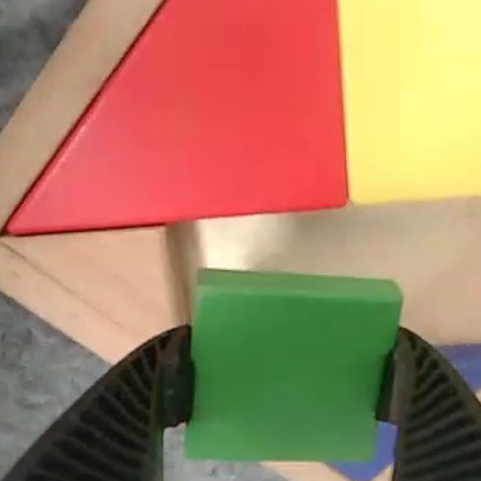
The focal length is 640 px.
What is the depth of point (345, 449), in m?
0.125
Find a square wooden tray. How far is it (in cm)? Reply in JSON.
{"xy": [49, 280], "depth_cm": 14.5}
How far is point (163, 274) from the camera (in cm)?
14.3
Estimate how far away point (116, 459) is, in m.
0.091
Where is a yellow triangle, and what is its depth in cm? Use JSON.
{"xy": [470, 68], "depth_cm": 12.4}
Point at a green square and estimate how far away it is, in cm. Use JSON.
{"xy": [287, 335], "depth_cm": 11.5}
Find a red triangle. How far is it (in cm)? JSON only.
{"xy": [218, 108], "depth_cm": 12.8}
